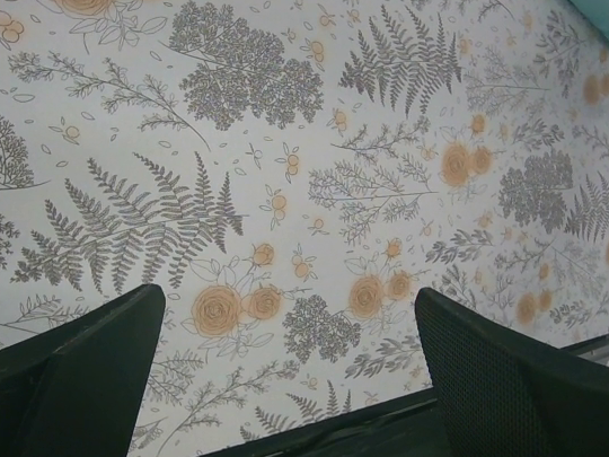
how far away is the spot at (429,411) from the camera in this shot
(in inches) Answer in a sentence.
Answer:
The depth is 18.5 inches.
Tell me which of the spot at (599,326) and the spot at (506,137) sits nearer to the lens. Tell me briefly.
Answer:
The spot at (506,137), it seems.
What's the camera depth reading for the spot at (238,340)? (in inches) Answer in a sentence.
Answer:
The camera is 13.6 inches from the spot at (238,340).
Which is nearer to the camera, would you say: the spot at (7,429) or the spot at (237,196)? Answer in a sentence.
Answer:
Pretty sure it's the spot at (7,429).
How much is the distance from the spot at (237,196) to the spot at (7,429)? (in inches) Answer in a sentence.
Answer:
I get 10.9 inches.
Tell me the distance from the viewpoint to the spot at (63,73). (in inches) Tell me briefly.
Answer:
Approximately 10.7 inches.
Please compute the straight-line distance between the spot at (506,137) and the spot at (429,411). (in inches) Answer in a sentence.
Answer:
They're about 12.4 inches apart.
